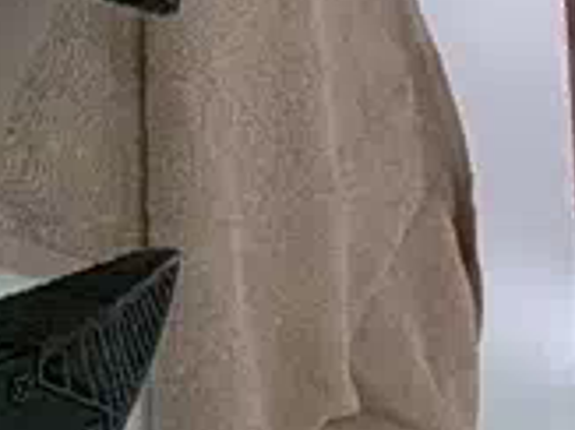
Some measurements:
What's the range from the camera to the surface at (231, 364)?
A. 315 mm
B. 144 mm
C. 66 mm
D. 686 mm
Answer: A
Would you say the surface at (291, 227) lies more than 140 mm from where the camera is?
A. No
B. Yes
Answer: B
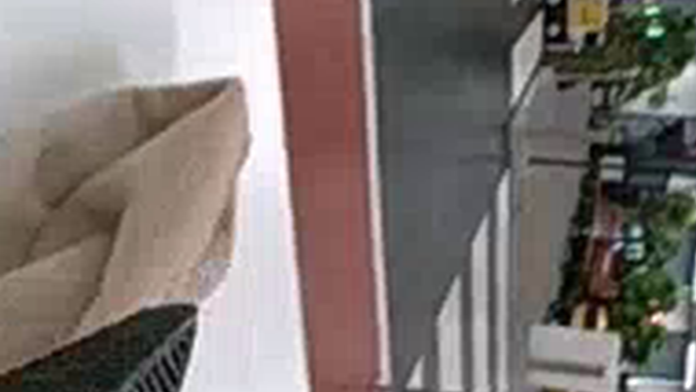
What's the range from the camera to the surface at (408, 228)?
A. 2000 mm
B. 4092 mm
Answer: B
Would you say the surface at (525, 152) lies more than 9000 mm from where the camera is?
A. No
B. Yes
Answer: A
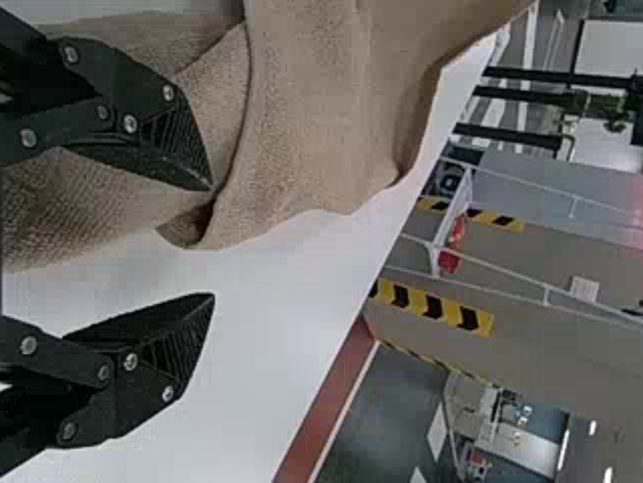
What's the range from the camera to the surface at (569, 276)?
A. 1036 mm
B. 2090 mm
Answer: B
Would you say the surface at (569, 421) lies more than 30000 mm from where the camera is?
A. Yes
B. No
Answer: B
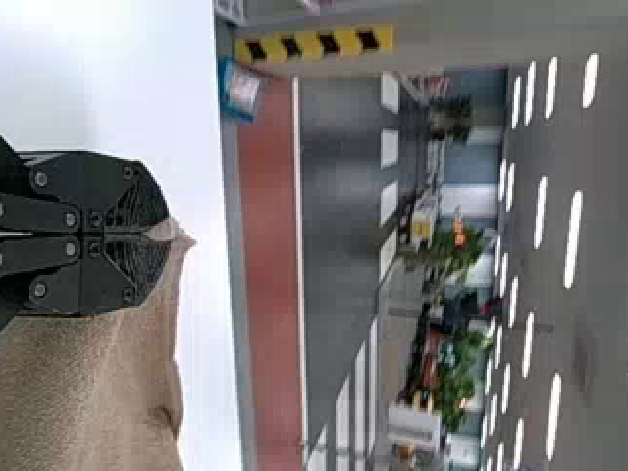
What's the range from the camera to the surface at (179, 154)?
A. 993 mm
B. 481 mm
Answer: B
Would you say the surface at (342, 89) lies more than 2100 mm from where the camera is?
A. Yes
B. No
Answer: A
